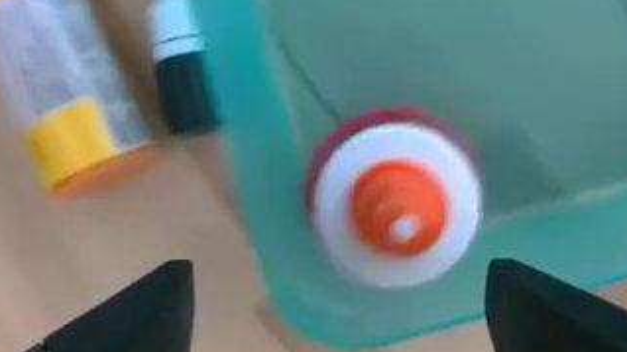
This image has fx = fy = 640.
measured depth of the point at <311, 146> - 20.3cm
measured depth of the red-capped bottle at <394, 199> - 9.9cm
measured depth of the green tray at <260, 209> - 20.5cm
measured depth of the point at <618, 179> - 19.5cm
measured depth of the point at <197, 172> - 20.7cm
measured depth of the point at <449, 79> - 19.8cm
